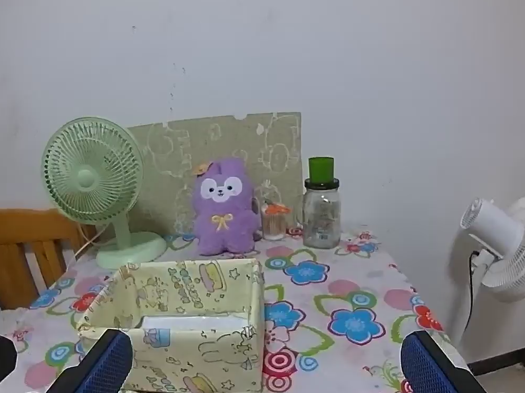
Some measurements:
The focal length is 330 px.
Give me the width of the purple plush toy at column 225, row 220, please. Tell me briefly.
Probably around 4.9 in.
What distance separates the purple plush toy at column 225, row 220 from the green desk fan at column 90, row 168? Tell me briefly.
About 11.5 in, straight-line.
